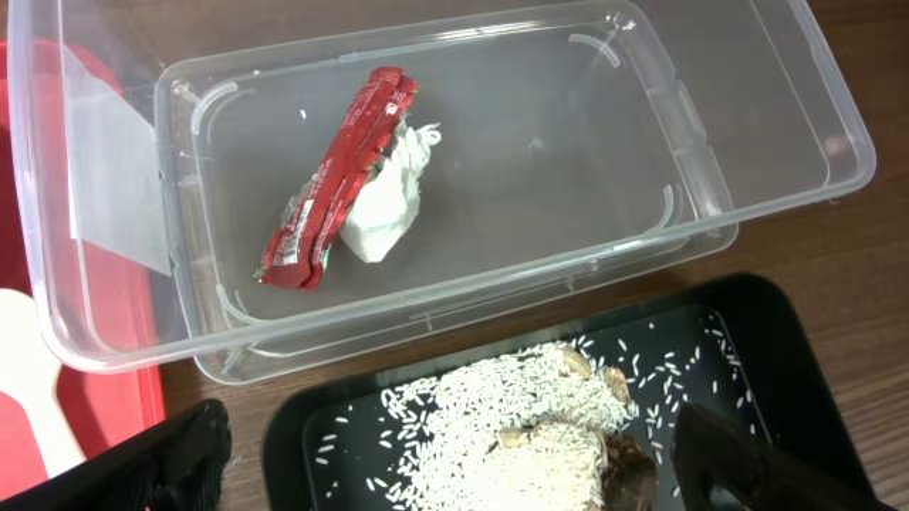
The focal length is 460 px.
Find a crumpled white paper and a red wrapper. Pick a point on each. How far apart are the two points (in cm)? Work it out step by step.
Crumpled white paper: pixel (387, 206), depth ≈ 22.1 cm
Red wrapper: pixel (343, 176), depth ≈ 22.0 cm
Difference in the image plane ≈ 2.5 cm
Depth difference = 22.1 - 22.0 = 0.1 cm
Total distance = √(difference in the image plane² + depth difference²) = √(2.5² + 0.1²) = 2.5 cm
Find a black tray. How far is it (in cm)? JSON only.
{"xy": [767, 341], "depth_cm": 24.7}
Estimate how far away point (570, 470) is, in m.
0.229
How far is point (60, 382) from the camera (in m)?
0.214
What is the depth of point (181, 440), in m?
0.078
